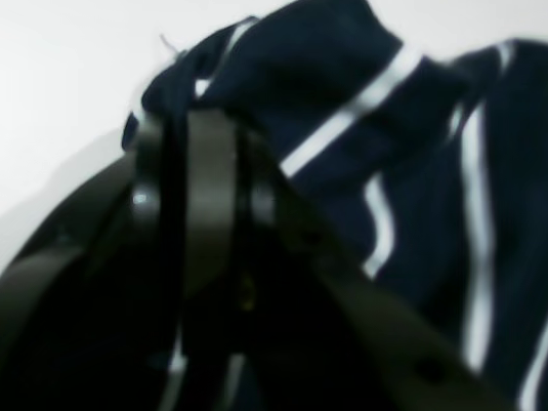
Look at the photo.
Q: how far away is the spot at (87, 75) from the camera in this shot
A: 12.9 centimeters
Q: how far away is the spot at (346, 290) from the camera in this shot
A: 8.0 centimeters
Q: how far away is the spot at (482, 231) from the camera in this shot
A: 16.1 centimeters
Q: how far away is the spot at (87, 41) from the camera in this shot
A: 12.9 centimeters
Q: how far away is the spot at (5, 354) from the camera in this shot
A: 6.2 centimeters
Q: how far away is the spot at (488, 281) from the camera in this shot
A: 16.3 centimeters
